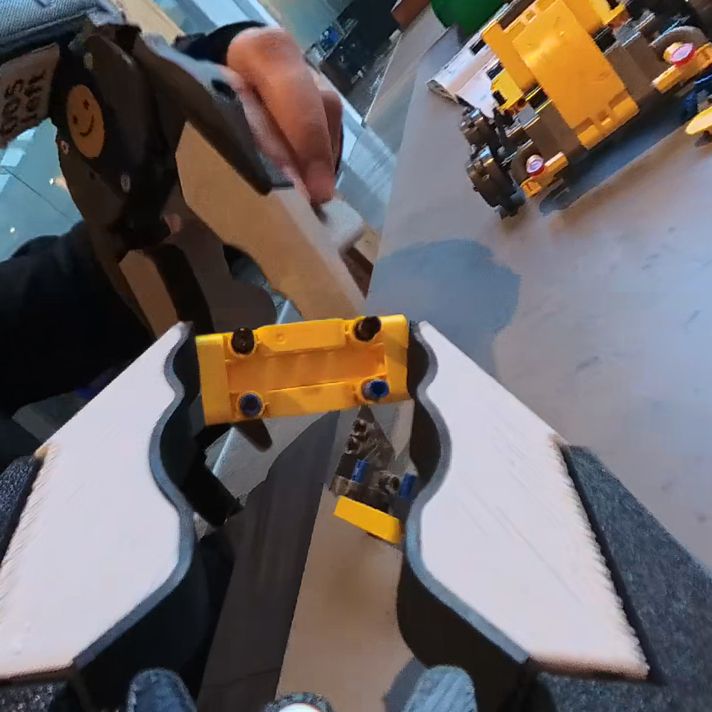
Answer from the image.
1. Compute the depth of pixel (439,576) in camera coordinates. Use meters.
About 0.072 m.
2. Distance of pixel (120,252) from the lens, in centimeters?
About 23.0 cm.
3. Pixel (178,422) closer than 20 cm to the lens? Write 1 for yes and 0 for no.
1
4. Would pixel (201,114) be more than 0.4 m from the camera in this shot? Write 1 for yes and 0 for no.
0
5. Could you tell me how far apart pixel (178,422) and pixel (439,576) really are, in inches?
About 2.1 in.
